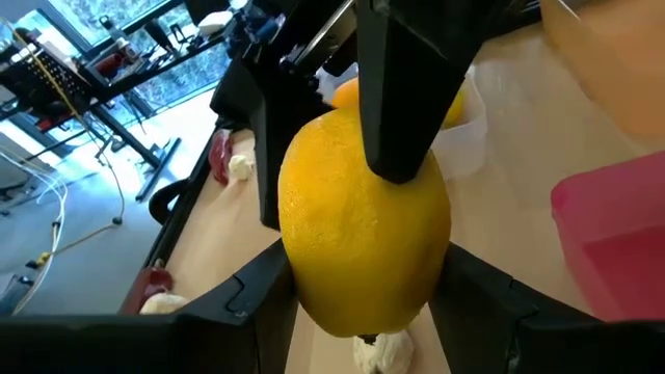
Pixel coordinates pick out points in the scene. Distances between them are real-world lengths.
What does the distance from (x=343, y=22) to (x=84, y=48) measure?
387.5 centimetres

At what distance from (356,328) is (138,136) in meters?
3.87

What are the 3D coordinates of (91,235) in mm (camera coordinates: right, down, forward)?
(-1945, 359, 2662)

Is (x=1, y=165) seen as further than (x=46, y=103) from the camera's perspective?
Yes

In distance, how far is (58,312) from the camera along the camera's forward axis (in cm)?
212.7

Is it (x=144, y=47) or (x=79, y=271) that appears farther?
(x=79, y=271)

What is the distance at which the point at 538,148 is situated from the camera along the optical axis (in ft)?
1.04

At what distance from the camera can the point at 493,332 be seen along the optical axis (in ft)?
0.21

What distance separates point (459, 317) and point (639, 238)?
237 millimetres

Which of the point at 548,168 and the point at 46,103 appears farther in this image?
the point at 46,103

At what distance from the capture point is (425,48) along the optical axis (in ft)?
0.27

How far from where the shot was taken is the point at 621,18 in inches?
15.13

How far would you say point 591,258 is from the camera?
0.771ft

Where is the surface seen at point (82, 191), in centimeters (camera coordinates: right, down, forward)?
(-257.3, 1.4, 339.1)

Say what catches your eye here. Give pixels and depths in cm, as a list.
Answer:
- lemon (363, 234): 7.9 cm

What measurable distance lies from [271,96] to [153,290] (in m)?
0.34

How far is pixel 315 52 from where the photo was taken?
14.7 centimetres

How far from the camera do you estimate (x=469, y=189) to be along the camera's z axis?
12.66 inches
